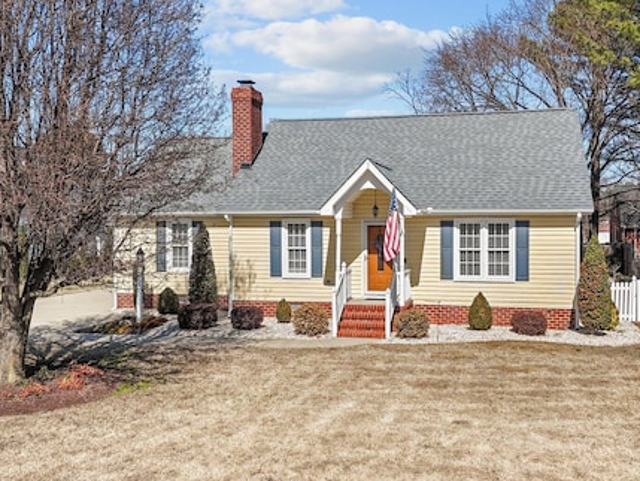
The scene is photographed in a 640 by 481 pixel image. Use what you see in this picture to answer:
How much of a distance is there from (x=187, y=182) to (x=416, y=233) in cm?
781

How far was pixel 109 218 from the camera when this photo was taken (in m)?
10.4

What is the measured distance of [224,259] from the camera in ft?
60.6

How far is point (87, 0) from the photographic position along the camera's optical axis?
368 inches

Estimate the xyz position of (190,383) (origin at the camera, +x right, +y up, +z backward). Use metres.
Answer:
(-2.29, -2.53, -10.72)

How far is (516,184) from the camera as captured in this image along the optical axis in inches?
651

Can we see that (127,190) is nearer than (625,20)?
Yes

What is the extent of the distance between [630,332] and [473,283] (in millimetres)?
4096

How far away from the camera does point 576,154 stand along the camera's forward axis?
1716 centimetres

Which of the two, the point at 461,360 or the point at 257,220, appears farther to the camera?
the point at 257,220

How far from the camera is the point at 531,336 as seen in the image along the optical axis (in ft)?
48.1

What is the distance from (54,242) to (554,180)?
12753 mm

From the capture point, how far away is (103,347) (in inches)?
559

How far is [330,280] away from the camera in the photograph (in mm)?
17425

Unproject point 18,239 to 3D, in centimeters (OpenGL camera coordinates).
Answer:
(-479, 1, -980)

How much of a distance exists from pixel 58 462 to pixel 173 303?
11.4 m

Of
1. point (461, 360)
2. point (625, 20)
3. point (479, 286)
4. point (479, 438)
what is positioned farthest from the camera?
point (625, 20)

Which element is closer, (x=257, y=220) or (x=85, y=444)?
(x=85, y=444)

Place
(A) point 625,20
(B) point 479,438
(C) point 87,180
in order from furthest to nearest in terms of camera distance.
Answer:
(A) point 625,20 → (C) point 87,180 → (B) point 479,438

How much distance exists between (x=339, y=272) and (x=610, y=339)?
6.92 metres

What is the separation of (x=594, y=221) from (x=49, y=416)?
25.0 meters

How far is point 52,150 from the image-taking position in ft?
28.9

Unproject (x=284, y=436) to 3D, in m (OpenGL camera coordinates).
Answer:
(-0.46, -2.58, -7.87)
